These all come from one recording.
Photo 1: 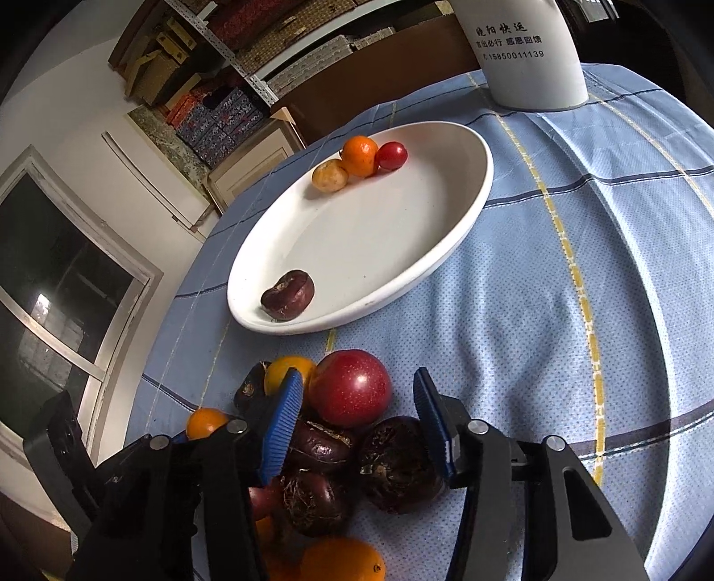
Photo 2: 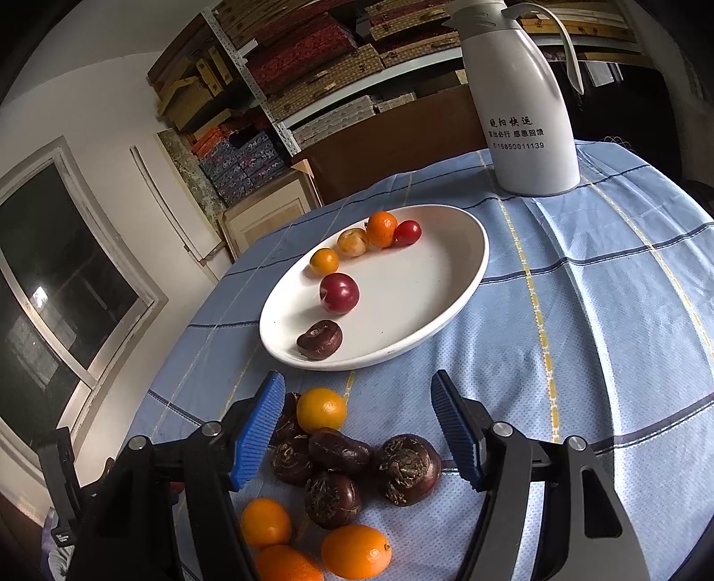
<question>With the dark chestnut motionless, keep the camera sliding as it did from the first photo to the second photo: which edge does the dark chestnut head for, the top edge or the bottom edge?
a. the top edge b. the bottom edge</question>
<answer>b</answer>
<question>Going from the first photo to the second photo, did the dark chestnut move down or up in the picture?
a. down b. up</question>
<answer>a</answer>
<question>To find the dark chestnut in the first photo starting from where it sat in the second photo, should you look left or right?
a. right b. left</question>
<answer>b</answer>
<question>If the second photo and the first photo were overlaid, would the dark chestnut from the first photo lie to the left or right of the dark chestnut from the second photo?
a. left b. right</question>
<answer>a</answer>
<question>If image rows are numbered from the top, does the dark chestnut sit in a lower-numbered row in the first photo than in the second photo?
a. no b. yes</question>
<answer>b</answer>
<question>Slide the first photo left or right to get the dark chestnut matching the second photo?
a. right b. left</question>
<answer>a</answer>
